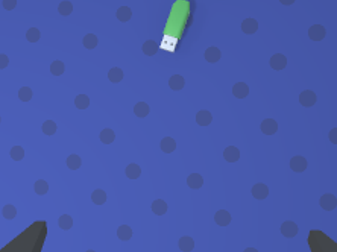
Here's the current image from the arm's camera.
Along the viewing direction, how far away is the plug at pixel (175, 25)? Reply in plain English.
33 cm.
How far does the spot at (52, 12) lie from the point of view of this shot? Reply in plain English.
35 cm or so.
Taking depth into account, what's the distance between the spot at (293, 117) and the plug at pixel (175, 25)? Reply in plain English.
Estimated: 13 cm.
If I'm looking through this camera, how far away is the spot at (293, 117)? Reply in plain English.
Depth: 33 cm.
